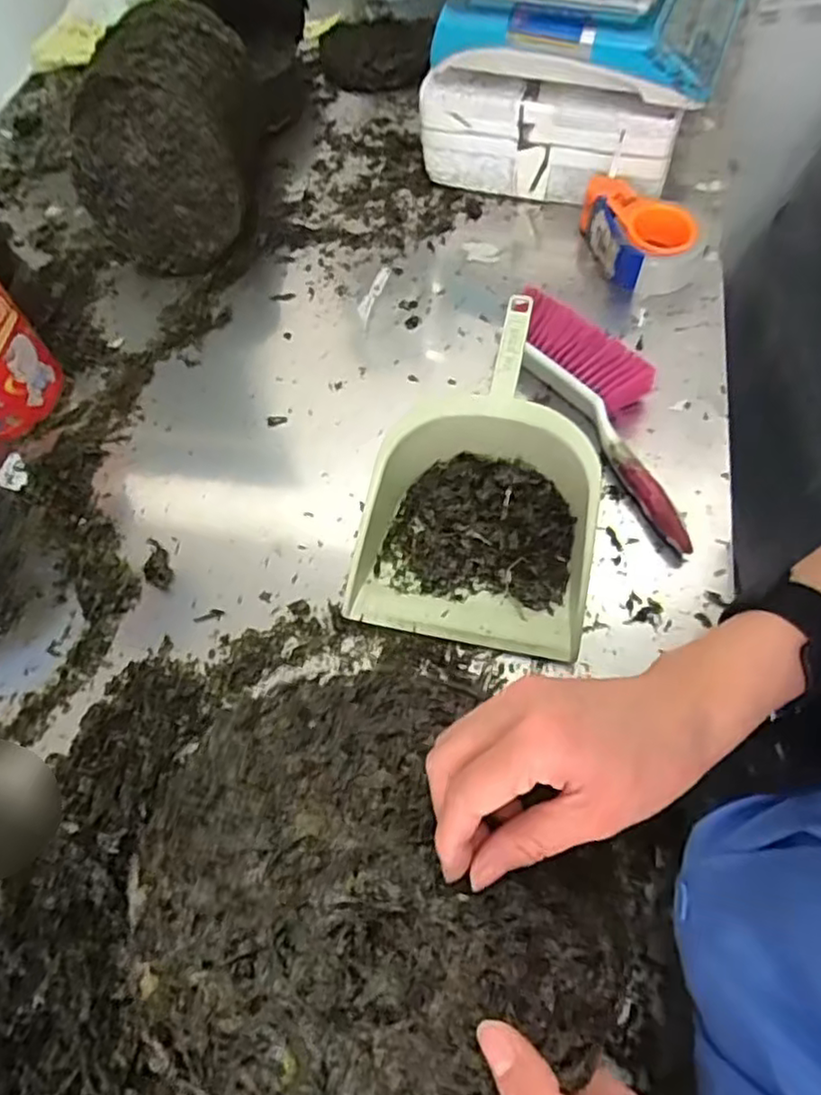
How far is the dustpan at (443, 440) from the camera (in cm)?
66.9
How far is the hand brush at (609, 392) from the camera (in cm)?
72.7
